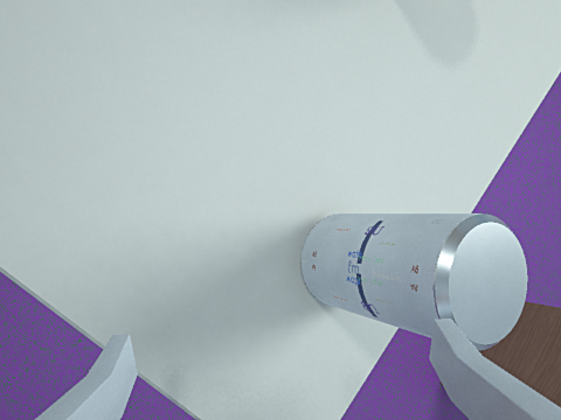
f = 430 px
Measured from the fingertips, the can at (420,271) is 8.4 cm away.
Measured sideways from the fingers, the position of point (50,142) is 11.8 cm left.
Moving straight along its axis, the tool tip reaches the level of point (50,142) after 10.4 cm.
Along the gripper's pointing direction, point (376,205) lies ahead of the fingertips by 18.3 cm.
